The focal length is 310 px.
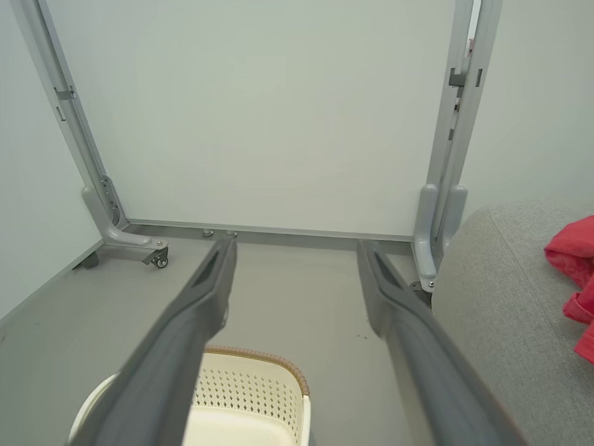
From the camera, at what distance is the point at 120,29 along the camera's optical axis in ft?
2.295

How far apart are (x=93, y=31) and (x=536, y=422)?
106.0cm

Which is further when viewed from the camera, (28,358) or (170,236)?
(170,236)

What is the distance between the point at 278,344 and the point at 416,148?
55.1 centimetres

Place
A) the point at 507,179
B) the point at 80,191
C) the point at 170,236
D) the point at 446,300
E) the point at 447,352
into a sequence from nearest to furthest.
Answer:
1. the point at 447,352
2. the point at 446,300
3. the point at 507,179
4. the point at 80,191
5. the point at 170,236

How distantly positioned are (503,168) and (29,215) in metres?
1.115

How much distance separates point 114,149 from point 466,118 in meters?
0.940

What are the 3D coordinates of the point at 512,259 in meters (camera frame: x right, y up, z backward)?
(0.261, -0.044, -0.372)

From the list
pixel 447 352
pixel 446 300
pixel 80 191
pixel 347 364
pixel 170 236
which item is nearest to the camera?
pixel 447 352

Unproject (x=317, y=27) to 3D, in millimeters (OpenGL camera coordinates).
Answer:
(44, 415, -639)

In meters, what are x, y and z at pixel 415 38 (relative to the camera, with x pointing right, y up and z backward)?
(0.242, 0.377, -0.620)

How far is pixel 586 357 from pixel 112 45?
100.1 centimetres

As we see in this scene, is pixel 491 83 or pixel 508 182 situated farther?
pixel 508 182

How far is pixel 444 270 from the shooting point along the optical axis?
53.8 cm

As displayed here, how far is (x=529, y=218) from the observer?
0.414 meters

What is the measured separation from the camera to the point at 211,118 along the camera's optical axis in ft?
2.555

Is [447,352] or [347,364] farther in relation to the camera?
[347,364]

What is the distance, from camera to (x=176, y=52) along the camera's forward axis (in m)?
0.709

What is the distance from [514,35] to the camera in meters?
0.582

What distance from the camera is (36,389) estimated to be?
23.13 inches

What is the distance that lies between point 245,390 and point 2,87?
0.791 meters

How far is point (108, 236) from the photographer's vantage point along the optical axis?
881mm

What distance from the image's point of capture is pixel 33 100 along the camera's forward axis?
66.0cm
